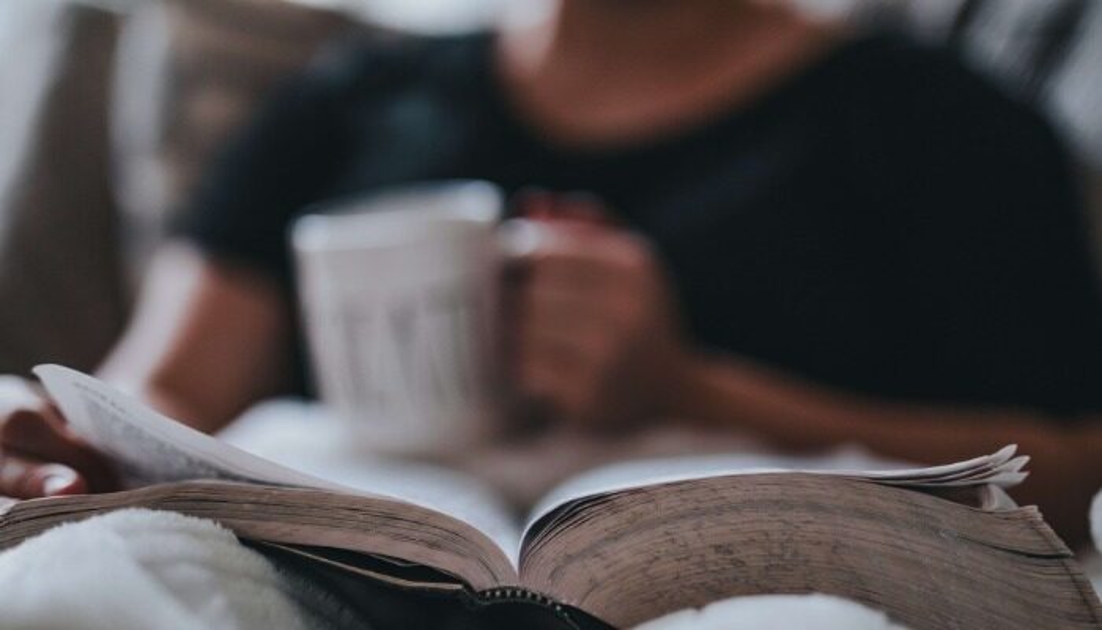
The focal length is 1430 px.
The distance from the white ceramic mug at (406, 314) to the spot at (164, 539) is 18.0 cm.
Looking at the spot at (1071, 270) and the spot at (14, 107), the one further back is the spot at (14, 107).
The direct distance between the spot at (1071, 270) and the spot at (14, 107) works out to 55.6 cm.
The photo places the white ceramic mug at (406, 314) at a depth of 52.8 cm.
The spot at (428, 167) appears at a camera distance of 71.2 cm.
Along the camera's viewing axis, the spot at (164, 539) is 36.3 cm out.
